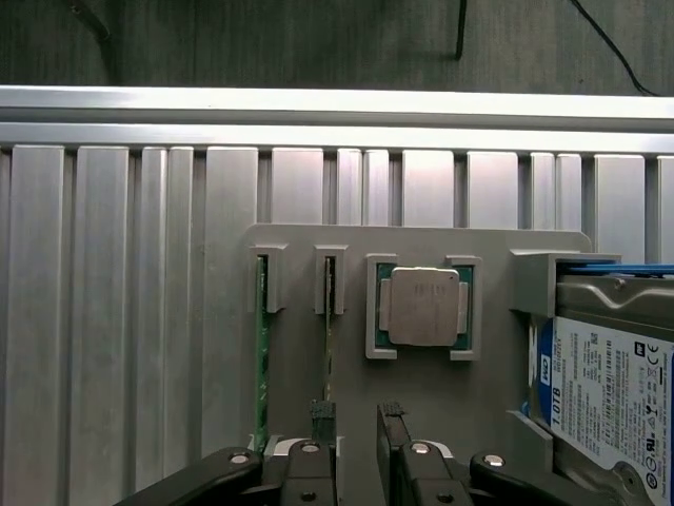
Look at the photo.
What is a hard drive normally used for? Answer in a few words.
Storing computer data
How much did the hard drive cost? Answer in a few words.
Can't tell from the photo
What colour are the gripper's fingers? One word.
Black
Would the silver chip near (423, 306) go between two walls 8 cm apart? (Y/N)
Y
